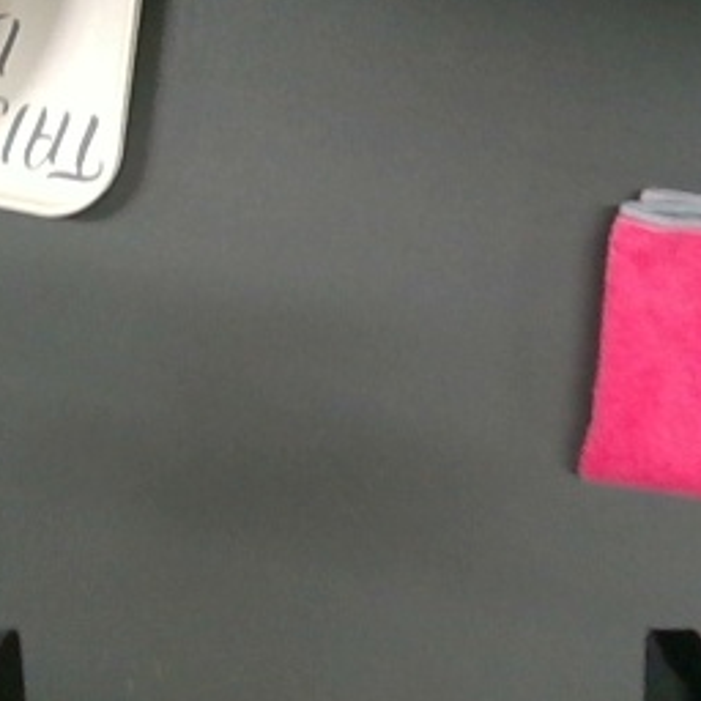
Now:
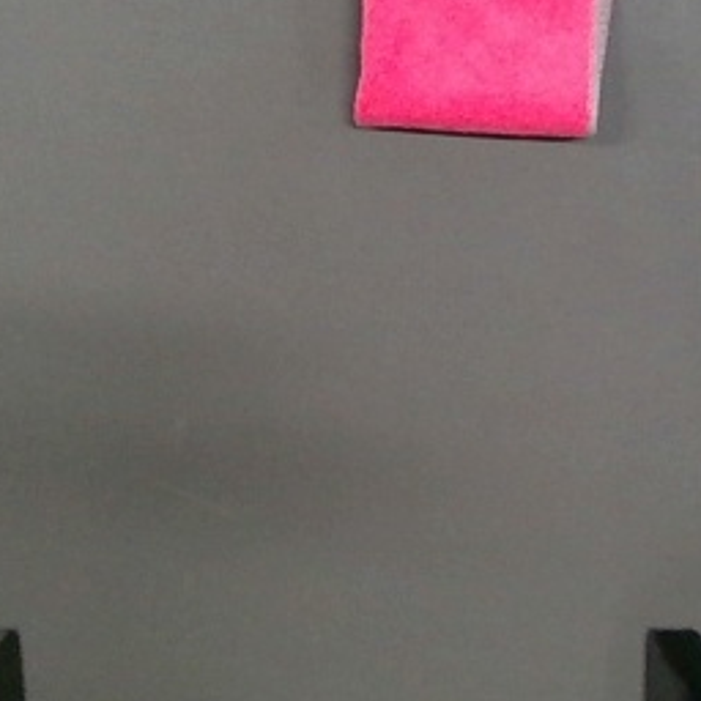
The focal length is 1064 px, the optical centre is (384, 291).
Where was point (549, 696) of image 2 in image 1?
out of view
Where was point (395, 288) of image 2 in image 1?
[613, 667]
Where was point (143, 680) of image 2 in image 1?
out of view
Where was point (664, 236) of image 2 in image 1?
out of view
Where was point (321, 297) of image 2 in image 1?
[521, 667]
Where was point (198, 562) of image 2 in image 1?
out of view
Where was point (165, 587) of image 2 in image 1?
out of view
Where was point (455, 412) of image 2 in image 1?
out of view
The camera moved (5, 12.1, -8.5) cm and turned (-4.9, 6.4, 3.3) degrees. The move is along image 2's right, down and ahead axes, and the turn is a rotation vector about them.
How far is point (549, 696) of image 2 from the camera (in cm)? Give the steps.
Match in image 1: out of view, so can't triangulate
Estimated depth ≈ 61.2 cm
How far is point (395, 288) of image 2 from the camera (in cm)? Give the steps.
Match in image 1: (613, 667)
Lens distortion: small
Corrected for the turn = (613, 667) rotated by (4.9, -6.4, -3.3) degrees = (505, 552)
Shift in y = 552 - 288 = 264 px
Pixels from centre = 552 - 291 = 261 px
Depth = (focal length * move down - pixels from centre * move ahead) / shift = (1064 * 12.1 - 261 * (-8.5)) / 264 = (12874.4 - (-2218.5)) / 264 = 15092.9 / 264 = 57.2 cm
